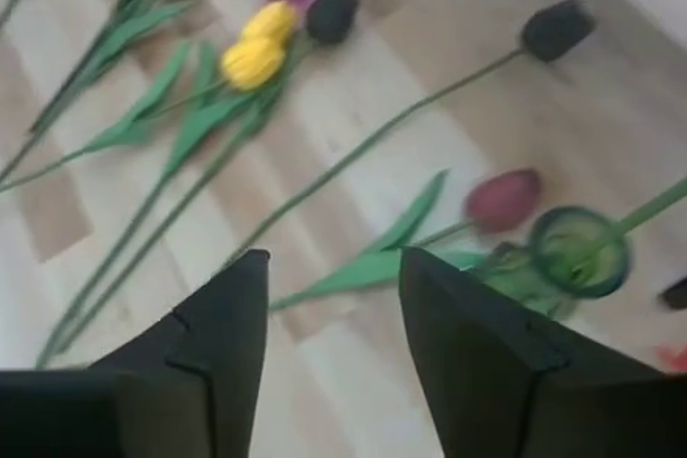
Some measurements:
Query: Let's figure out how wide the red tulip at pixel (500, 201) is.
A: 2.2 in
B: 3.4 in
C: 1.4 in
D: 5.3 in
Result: C
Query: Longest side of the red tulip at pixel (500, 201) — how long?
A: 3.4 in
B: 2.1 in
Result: B
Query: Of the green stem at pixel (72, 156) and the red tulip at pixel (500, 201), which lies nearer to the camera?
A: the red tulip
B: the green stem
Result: A
